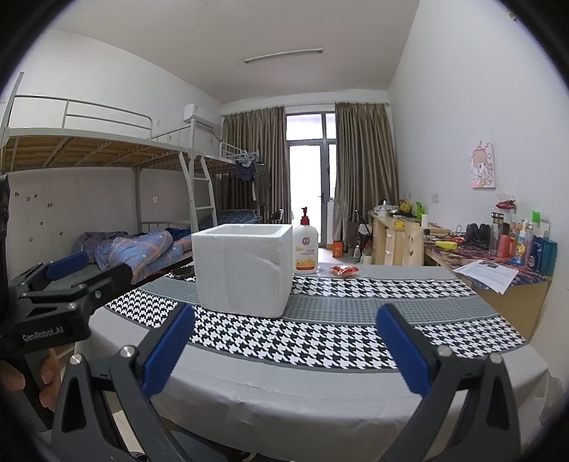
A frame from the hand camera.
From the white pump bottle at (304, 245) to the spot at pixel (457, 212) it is 1.58 metres.
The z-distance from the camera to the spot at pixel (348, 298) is 0.47 metres.
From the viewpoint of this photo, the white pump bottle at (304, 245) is 0.62 metres away.
